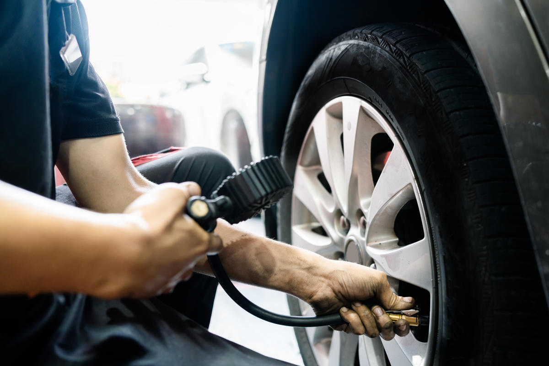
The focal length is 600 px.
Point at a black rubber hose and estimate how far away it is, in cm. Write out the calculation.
Location: (262, 311)
Edges: (207, 259), (341, 323)
Span in the image = √((341 − 207)² + (323 − 259)²) = 148 px
True span ≈ 22.0 cm
Depth = focal length × true span ÷ span in the image = 600 × 22.0 ÷ 148 = 89.2 cm
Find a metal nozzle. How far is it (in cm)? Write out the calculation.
Location: (408, 318)
Edges: (387, 314), (428, 322)
Span in the image = √((428 − 387)² + (322 − 314)²) = 42 px
True span ≈ 6.5 cm
Depth = focal length × true span ÷ span in the image = 600 × 6.5 ÷ 42 = 92.9 cm
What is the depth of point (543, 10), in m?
0.700
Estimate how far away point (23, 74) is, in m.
0.796
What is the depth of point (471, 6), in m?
0.759
